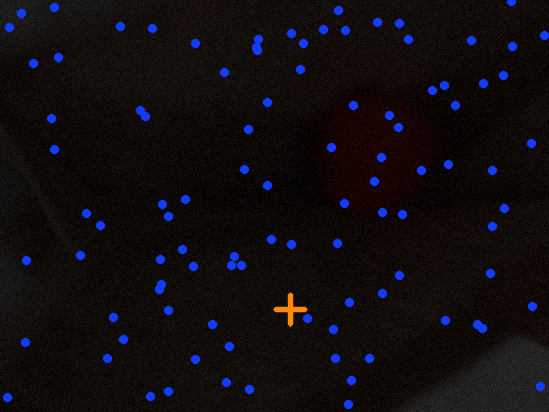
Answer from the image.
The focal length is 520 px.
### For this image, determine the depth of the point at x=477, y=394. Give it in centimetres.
58.8

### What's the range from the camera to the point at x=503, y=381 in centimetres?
57.0

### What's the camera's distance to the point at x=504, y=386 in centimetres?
57.7

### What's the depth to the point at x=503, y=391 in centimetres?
58.3

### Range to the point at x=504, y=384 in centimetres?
57.4

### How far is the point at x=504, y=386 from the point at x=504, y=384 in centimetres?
0.6

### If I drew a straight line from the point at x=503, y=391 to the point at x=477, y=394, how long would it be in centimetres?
2.8

